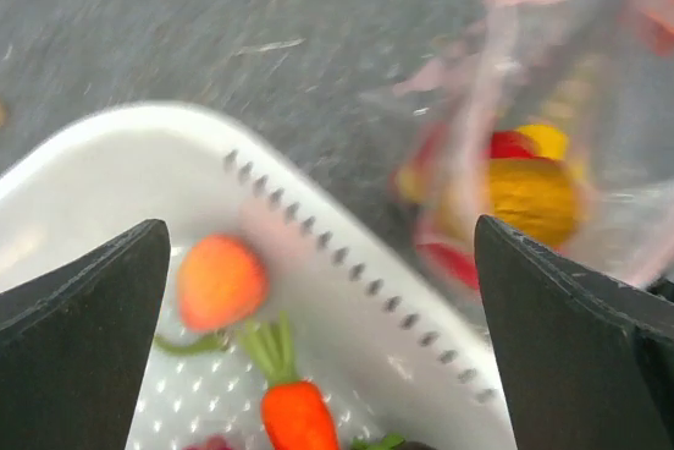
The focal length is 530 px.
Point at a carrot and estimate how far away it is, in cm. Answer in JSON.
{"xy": [296, 422], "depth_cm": 31.7}
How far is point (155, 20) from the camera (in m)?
0.530
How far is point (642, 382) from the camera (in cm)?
7.1
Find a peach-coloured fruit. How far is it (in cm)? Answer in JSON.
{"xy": [220, 283], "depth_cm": 35.1}
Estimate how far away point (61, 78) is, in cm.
49.5
